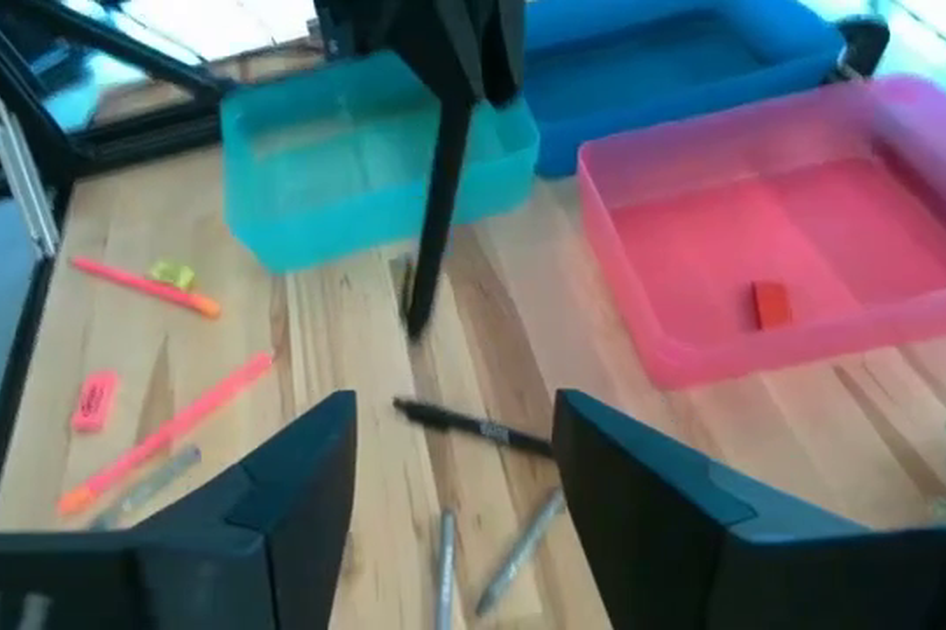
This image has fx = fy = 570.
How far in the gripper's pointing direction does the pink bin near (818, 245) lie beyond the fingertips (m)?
0.316 m

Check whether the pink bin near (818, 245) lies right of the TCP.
Yes

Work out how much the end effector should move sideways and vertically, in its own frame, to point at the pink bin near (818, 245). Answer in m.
0.294 m right / 0.042 m down

